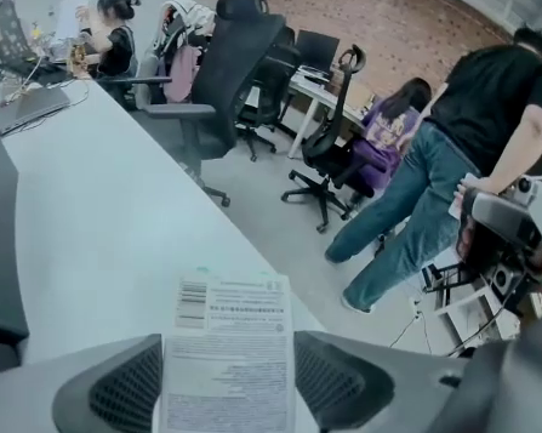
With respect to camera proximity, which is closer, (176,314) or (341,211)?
(176,314)

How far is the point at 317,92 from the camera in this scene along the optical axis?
1711mm

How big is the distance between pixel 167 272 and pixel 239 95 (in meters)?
0.81

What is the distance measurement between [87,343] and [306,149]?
144.6 centimetres

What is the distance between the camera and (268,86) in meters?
1.43

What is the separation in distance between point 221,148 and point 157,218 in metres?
0.77

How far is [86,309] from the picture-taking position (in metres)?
0.07

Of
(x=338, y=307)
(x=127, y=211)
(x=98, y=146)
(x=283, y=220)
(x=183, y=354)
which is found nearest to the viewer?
(x=183, y=354)

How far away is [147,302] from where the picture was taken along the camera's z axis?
0.323 ft

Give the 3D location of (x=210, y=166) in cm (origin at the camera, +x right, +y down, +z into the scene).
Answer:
(-50.4, -44.2, 151.6)

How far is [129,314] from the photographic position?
87 mm

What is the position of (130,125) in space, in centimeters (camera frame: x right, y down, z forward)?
(-22.1, -16.4, 23.9)

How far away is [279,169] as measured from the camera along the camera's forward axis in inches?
74.80

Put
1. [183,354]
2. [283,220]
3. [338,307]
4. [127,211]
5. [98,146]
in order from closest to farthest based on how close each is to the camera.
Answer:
[183,354] < [127,211] < [98,146] < [338,307] < [283,220]

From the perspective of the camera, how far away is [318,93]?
1.69m

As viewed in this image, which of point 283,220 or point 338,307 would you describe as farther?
point 283,220

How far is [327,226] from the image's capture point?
4.954 feet

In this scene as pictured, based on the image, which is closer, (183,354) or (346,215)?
(183,354)

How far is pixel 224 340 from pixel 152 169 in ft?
0.66

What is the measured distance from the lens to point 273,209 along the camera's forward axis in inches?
57.89

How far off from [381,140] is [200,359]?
153.6cm

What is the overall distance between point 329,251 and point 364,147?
2.552 ft

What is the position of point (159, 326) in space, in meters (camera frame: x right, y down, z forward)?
(-0.072, 0.072, 0.091)
